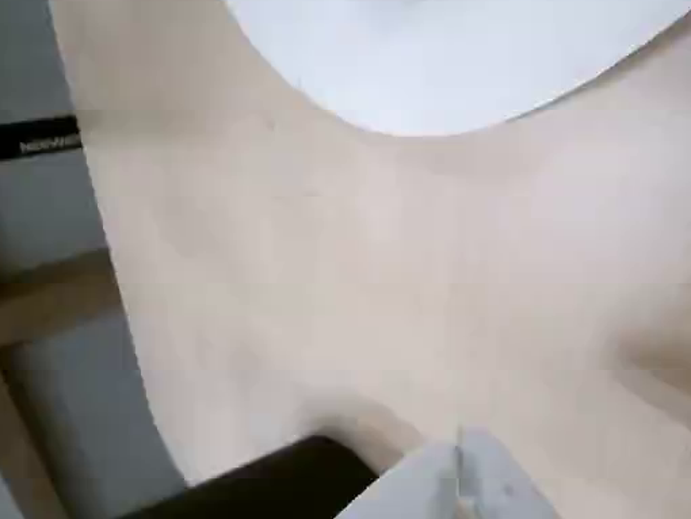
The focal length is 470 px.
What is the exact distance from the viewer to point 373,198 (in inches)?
5.58

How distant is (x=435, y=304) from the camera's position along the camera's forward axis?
135mm

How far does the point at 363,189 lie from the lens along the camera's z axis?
0.471ft

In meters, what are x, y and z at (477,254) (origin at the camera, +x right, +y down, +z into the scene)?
(0.034, -0.001, 0.120)

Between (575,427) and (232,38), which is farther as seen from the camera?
(232,38)

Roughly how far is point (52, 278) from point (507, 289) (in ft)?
2.240

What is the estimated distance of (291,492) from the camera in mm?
170

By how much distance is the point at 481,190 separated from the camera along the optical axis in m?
0.113

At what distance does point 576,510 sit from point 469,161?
0.095 m

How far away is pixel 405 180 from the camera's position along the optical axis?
13.0cm

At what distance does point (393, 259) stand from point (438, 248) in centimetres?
1.8

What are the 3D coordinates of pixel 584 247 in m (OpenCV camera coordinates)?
(0.050, -0.003, 0.100)

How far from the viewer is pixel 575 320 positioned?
10.6 centimetres

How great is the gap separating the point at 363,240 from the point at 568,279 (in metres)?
0.064

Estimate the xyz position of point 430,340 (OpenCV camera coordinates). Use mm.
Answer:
(26, 25, 142)

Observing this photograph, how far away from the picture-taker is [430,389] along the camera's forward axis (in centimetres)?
14.8

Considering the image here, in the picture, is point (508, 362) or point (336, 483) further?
point (336, 483)

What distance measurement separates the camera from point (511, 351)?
0.121 meters

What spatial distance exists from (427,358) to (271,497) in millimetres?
79

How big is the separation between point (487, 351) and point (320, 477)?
0.092m
